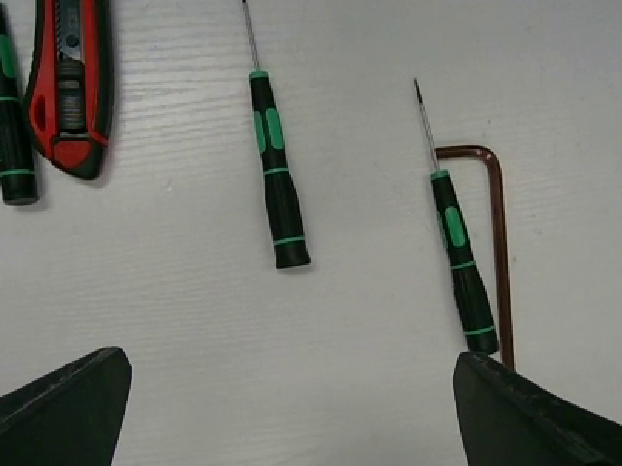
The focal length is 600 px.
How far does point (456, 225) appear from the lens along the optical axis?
1.009 ft

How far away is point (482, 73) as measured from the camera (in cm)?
32.3

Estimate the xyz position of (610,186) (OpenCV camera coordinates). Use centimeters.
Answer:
(16.3, -2.5, 32.9)

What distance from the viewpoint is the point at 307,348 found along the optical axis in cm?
30.9

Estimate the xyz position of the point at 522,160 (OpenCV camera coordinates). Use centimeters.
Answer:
(11.3, -3.8, 32.4)

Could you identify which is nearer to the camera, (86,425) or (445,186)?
(86,425)

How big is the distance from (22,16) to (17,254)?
115mm

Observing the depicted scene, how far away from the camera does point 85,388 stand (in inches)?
4.75

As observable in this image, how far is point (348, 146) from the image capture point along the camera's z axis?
31.5cm

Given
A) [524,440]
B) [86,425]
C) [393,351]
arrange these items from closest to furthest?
[524,440]
[86,425]
[393,351]

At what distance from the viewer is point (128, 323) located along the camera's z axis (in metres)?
0.300

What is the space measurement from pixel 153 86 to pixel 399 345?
18.1 centimetres

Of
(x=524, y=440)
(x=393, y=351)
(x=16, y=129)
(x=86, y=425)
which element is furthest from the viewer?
(x=393, y=351)

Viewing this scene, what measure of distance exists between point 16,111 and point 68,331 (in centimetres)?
10.8

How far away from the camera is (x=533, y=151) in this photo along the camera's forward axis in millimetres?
325

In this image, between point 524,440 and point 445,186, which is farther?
point 445,186

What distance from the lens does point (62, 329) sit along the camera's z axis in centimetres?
29.6

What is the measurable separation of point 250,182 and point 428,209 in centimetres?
9.4

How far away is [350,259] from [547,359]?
0.122 m

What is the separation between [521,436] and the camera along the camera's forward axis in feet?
0.329

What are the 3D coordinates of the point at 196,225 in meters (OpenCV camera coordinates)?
(-0.058, -0.003, 0.305)

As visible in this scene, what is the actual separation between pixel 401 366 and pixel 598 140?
0.531ft

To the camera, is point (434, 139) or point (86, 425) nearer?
point (86, 425)
